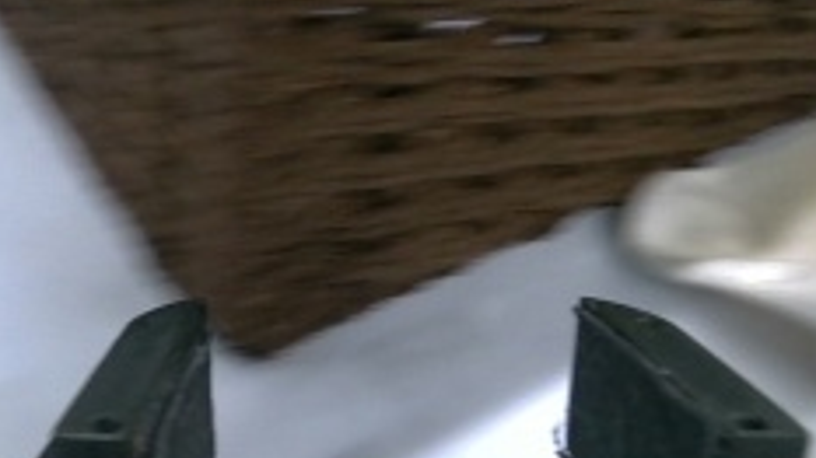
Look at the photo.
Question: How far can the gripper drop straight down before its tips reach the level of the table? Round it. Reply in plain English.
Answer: I'd estimate 4 cm.

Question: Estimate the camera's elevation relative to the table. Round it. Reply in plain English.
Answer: It's 13 cm up.

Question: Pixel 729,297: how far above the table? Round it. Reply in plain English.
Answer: It's 0 cm up.

